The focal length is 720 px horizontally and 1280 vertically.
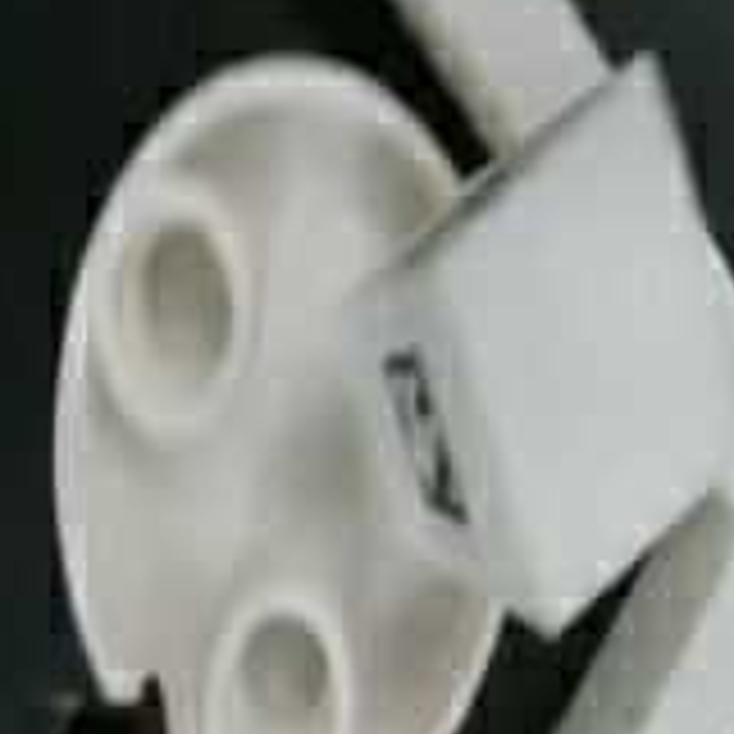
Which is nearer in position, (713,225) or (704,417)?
(704,417)

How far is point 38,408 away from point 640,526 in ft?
0.486

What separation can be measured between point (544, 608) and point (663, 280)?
0.102 feet

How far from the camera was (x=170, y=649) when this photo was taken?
0.571 feet

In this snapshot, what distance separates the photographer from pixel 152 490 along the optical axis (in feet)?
0.585

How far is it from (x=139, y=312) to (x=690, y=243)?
0.123 meters

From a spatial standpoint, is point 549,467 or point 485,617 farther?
point 485,617

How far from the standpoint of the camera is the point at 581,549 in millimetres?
100

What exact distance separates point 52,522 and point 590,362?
14.4 centimetres

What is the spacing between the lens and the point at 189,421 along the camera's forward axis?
15.9cm

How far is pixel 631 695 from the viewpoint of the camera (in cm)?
17.6

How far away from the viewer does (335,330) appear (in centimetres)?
17.8

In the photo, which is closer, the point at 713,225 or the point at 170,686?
the point at 170,686

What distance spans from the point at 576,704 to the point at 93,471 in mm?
129

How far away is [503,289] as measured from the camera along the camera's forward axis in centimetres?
9.8

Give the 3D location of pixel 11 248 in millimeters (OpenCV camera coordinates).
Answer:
(-86, -16, 184)

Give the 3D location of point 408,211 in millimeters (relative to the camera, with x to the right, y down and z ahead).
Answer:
(10, -21, 173)

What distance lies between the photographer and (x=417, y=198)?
16.9 centimetres

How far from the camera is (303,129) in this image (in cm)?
17.1

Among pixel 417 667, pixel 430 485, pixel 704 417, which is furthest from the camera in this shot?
pixel 417 667

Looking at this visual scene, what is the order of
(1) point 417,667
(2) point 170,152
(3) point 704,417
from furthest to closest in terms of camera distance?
(1) point 417,667, (2) point 170,152, (3) point 704,417

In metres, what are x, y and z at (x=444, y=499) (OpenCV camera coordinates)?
(0.014, 0.013, 0.126)

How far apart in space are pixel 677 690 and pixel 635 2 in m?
0.100
